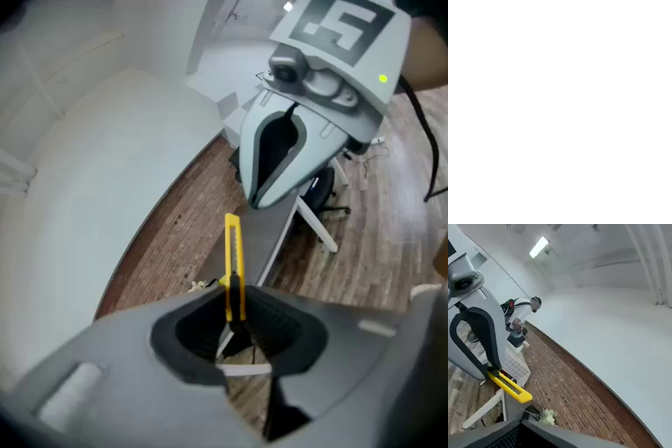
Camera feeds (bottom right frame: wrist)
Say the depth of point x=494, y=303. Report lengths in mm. 131 mm
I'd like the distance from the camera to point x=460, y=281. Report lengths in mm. 77 mm
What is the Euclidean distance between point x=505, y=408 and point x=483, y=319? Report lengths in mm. 721 mm
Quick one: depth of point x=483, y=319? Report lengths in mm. 127 mm
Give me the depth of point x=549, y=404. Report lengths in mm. 1362 mm
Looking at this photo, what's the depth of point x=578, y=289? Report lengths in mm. 3386 mm
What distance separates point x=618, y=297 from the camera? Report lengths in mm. 2148 mm
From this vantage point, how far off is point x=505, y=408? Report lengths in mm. 591 mm
